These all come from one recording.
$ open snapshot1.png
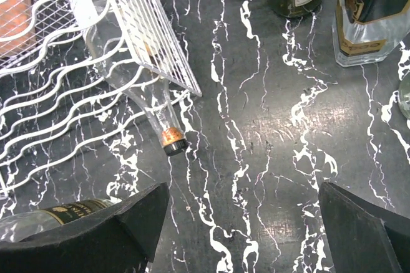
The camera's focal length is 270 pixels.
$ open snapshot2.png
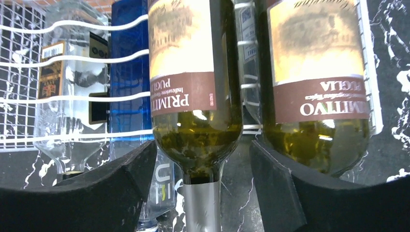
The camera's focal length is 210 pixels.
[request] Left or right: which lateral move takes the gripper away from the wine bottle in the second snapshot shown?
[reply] left
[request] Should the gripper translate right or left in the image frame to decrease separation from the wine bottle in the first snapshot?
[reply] left
